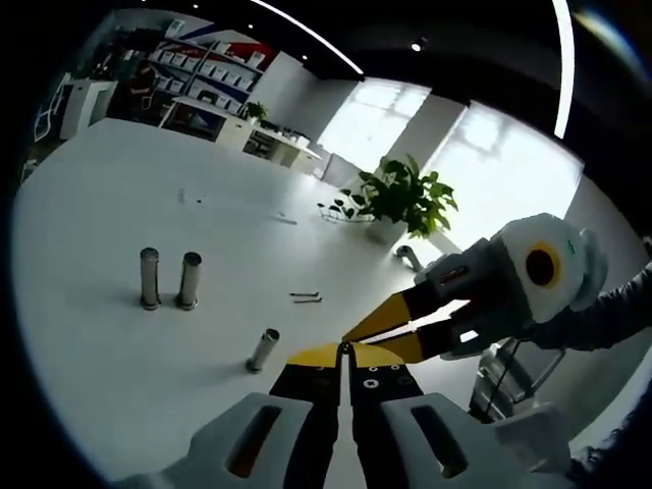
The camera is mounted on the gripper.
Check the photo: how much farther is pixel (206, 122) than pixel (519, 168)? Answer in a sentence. The depth of pixel (206, 122) exceeds that of pixel (519, 168) by 59.6 inches.
